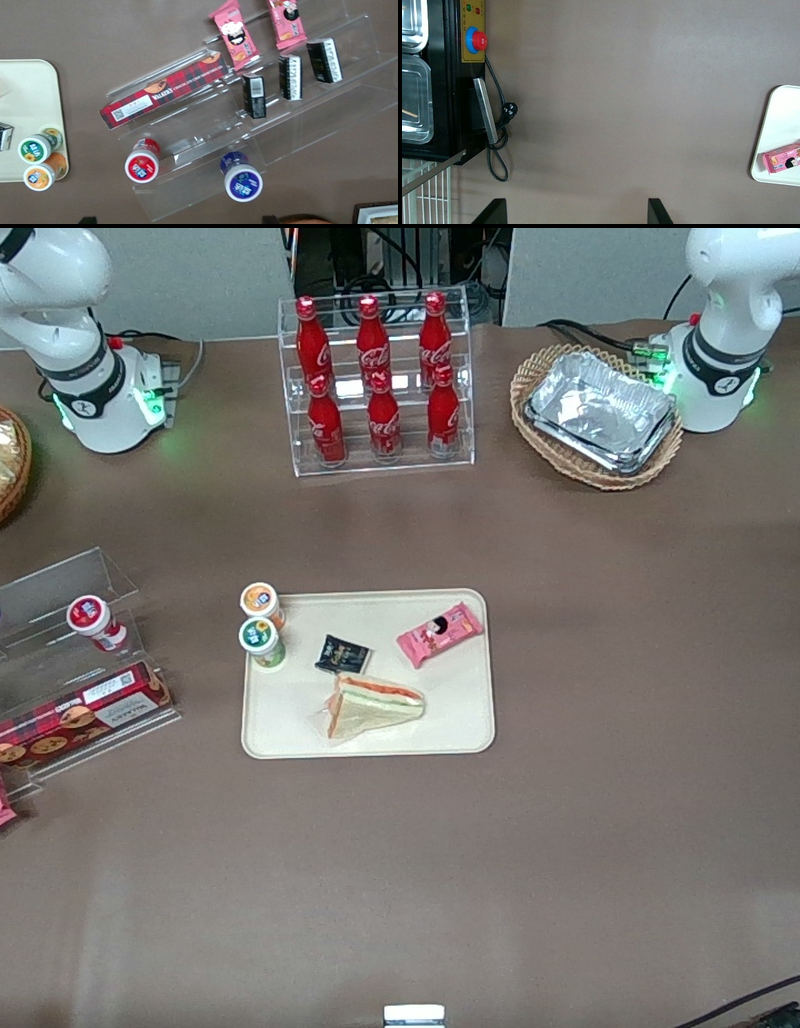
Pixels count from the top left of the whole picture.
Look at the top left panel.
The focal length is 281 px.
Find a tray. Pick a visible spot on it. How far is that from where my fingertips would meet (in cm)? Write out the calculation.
Where the fingertips would meet: pixel (182, 218), depth ≈ 15.5 cm
Tray: pixel (15, 79), depth ≈ 57.2 cm
Ahead = object depth − fingertip depth = 57.2 − 15.5 = 41.7 cm
Right of the fingertips ≈ -37.1 cm
Down from the fingertips ≈ -14.4 cm
Total distance = √(ahead² + right² + down²) = √(41.7² + (-37.1)² + (-14.4)²) = 57.6 cm
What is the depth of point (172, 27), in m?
0.571
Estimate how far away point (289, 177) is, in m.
0.669
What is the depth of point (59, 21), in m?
0.554
